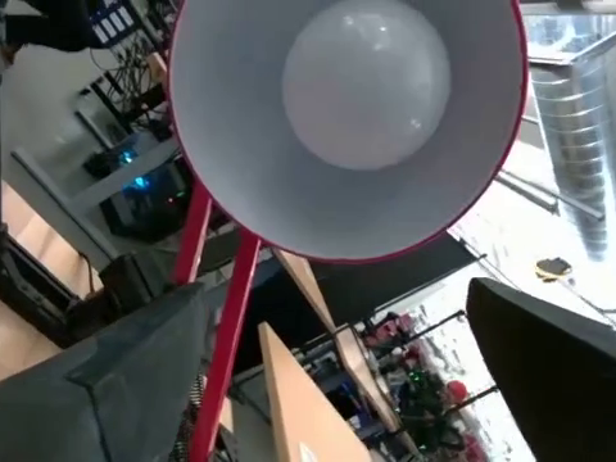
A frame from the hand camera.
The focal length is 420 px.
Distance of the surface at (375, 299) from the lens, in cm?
242.4cm
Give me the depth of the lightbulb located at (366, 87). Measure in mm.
145mm
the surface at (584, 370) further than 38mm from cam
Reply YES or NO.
YES
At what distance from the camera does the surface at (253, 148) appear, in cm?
16.9cm
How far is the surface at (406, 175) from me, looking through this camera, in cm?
16.2cm
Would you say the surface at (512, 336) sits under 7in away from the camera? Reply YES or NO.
YES
